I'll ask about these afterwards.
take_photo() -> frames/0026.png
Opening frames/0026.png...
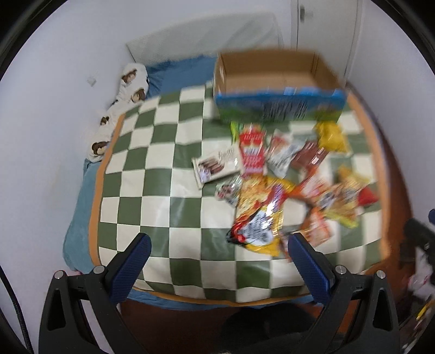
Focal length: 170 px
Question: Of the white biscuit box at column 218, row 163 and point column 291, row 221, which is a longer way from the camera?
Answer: the white biscuit box at column 218, row 163

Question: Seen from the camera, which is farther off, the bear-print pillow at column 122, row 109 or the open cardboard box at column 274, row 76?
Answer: the bear-print pillow

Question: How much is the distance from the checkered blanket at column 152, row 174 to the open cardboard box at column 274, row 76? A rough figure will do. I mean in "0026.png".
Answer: 507 mm

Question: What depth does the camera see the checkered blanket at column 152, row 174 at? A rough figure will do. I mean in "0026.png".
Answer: 431 mm

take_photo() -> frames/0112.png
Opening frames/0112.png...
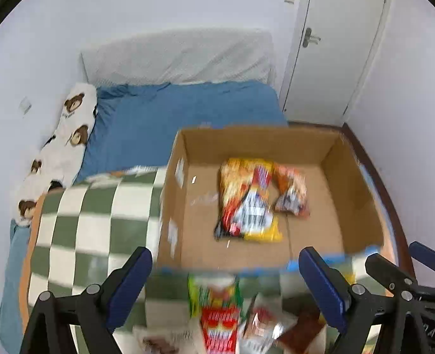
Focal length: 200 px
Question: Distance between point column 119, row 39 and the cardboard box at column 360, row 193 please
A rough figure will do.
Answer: 1651 mm

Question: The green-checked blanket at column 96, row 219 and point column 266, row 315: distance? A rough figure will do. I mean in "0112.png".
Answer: 351 mm

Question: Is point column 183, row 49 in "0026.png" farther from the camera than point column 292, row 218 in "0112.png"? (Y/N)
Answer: Y

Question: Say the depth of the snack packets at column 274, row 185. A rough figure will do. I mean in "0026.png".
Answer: 365 mm

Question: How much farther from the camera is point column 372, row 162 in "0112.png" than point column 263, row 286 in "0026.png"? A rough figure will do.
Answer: 1149 mm

